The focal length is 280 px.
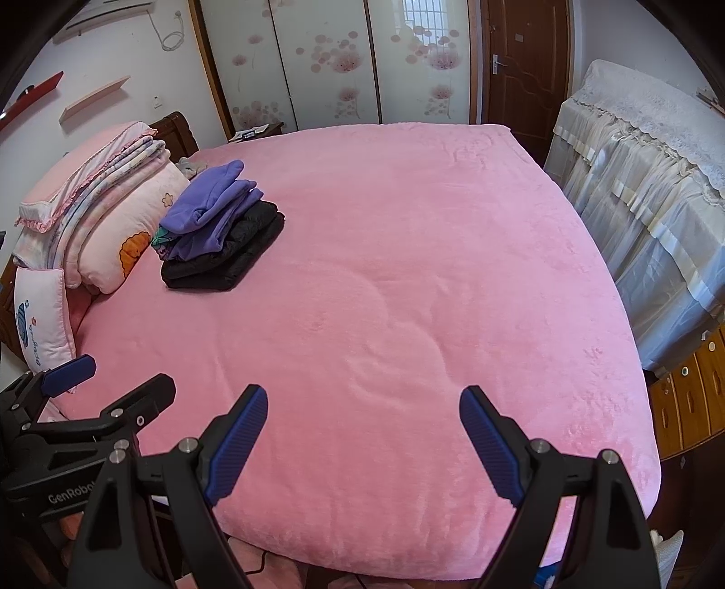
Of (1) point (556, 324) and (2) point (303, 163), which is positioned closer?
(1) point (556, 324)

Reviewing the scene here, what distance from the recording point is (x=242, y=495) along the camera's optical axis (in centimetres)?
33.5

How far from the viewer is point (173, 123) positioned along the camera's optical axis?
48.57 inches

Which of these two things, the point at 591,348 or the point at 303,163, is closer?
the point at 591,348

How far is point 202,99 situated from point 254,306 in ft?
7.562

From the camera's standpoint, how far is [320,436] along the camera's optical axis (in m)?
0.386

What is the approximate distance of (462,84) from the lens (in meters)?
1.446

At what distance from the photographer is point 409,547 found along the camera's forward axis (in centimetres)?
27.3

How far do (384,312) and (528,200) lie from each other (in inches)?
23.40

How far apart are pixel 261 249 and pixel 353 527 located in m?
0.648

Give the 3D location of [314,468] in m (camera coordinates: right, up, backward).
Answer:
(-0.074, -0.232, -0.358)

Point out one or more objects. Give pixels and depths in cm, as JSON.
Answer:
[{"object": "bed", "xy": [385, 295], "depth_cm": 53.2}]

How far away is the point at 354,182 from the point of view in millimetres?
848

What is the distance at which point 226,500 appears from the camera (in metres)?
0.332

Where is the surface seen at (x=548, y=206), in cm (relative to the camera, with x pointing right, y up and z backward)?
(55.0, 31.4, -65.5)

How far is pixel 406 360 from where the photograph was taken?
0.441 meters

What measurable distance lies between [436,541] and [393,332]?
0.348 metres
